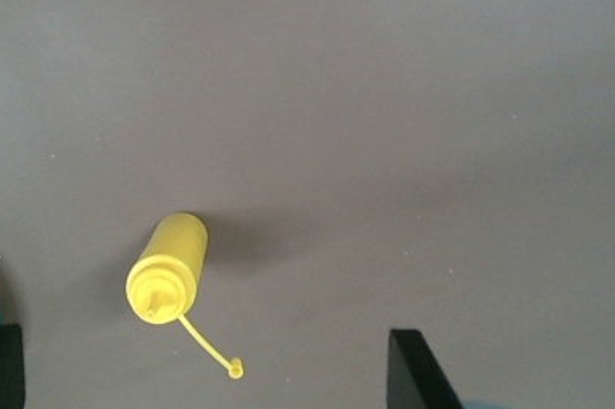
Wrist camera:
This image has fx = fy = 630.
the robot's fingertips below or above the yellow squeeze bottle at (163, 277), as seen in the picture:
below
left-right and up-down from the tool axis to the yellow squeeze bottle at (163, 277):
left 46 millimetres and down 78 millimetres
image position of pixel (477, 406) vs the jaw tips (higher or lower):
lower
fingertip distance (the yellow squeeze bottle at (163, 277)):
262 millimetres
